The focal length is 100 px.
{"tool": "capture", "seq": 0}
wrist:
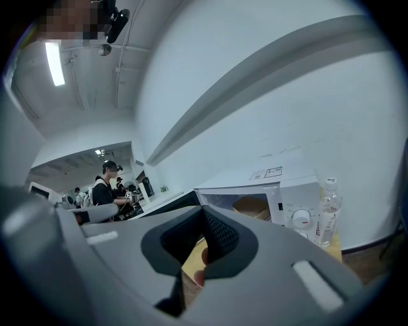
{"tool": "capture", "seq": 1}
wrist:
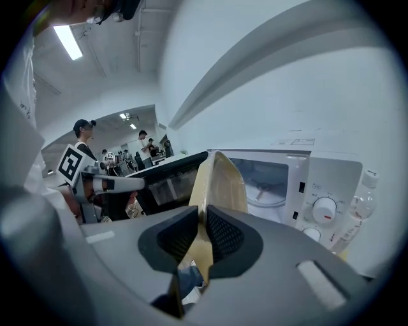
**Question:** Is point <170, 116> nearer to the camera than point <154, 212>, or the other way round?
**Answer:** Point <154, 212>.

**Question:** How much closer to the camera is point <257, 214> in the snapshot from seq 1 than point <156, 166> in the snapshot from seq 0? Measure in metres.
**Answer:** 1.744 m.

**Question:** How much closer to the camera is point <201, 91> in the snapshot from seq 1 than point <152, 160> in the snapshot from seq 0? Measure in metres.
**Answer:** 1.167 m.

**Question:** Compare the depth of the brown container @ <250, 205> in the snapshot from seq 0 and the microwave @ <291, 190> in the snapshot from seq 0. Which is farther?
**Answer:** The brown container.

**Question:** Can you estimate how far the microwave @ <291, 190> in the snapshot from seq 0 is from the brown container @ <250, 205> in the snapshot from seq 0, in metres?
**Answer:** 0.273 m.

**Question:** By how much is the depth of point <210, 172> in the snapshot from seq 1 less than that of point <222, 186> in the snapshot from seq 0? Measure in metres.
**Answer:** 0.172 m.

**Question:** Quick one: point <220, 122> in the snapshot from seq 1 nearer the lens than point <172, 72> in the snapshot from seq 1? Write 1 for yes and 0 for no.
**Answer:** 1

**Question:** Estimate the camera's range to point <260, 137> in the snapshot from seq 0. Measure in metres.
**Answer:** 0.514 m.

